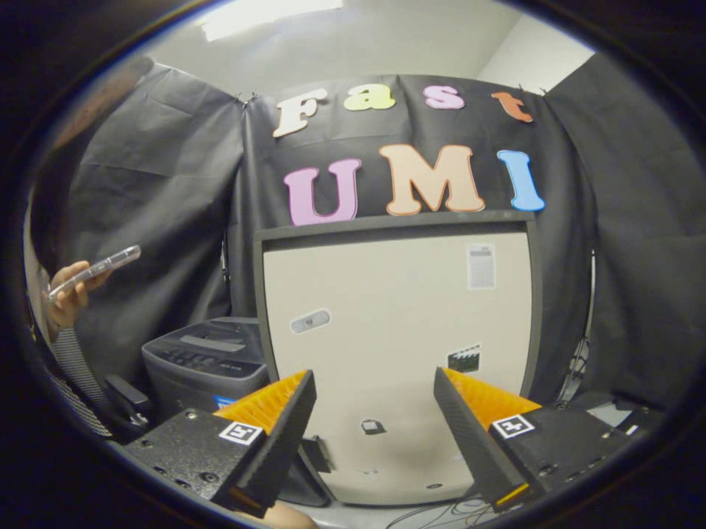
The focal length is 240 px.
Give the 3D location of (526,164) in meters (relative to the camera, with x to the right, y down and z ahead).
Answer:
(0.671, -0.473, 0.688)

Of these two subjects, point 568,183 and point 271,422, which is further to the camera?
point 568,183

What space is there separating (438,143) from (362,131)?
0.967 ft

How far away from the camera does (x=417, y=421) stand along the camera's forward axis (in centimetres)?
23.9

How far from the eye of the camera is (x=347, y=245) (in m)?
0.27

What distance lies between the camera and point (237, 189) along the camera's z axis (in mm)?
841

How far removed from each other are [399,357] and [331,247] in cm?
16.4

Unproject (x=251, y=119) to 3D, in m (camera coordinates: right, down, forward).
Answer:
(-0.518, -0.812, 0.889)

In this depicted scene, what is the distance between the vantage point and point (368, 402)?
9.94 inches

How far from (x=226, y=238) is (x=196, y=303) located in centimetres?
30.0

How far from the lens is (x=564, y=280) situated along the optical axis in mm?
642

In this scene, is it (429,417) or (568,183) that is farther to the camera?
(568,183)

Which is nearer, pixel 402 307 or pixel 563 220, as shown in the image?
pixel 402 307

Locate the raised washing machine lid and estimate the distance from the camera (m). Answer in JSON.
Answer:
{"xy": [396, 330], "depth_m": 0.256}

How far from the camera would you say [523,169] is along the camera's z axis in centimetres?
69.1

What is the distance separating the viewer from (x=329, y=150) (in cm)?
81.4

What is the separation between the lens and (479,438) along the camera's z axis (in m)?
0.06

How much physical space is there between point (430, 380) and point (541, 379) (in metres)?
0.85

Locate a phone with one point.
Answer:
[95,271]
